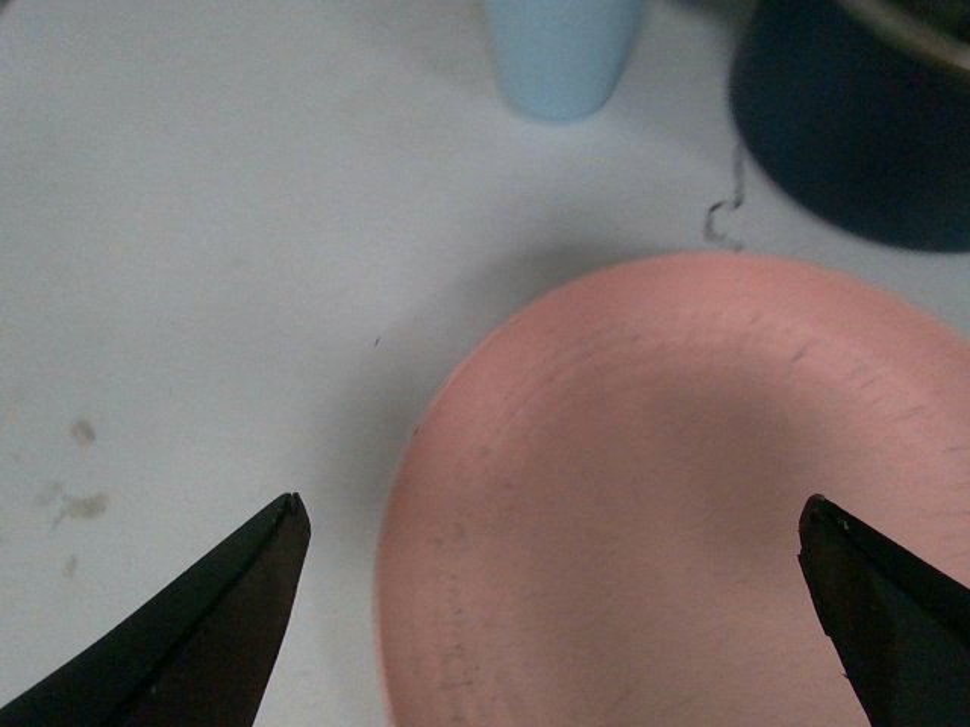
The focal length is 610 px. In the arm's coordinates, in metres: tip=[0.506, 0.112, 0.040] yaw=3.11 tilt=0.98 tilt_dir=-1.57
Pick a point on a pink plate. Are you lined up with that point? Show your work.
Pink plate: at (587, 567)
Going straight down, the gripper lands at: (518, 584)
Offset right in the image ≈ 0.024 m
Offset up in the image ≈ 0.006 m
Image right, in the arm's axes = (cos(yaw), sin(yaw)) = (cos(3.11), sin(3.11)) = (-1.000, 0.032)
Image up, in the arm's axes = (-sin(yaw), cos(yaw)) = (-0.032, -1.000)
Move = offset right * image right + offset up * image up = 0.024 * (-1.000, 0.032) + 0.006 * (-0.032, -1.000) = (-0.024, -0.005) m
Target = tip + move = (0.506, 0.112) + (-0.024, -0.005) = (0.482, 0.107) m
Length of the move = sqrt((-0.024)^2 + (-0.005)^2) = 0.025 m
Lined up (within 0.02 m)? 0.025 >= 0.02, so no
